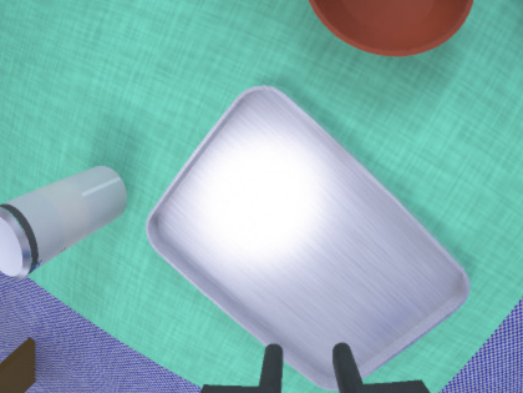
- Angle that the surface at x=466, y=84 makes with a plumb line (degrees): 90
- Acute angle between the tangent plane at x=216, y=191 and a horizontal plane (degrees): 0
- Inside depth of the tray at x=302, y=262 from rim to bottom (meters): 0.017
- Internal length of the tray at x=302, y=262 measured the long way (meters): 0.234
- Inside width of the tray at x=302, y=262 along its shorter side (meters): 0.168
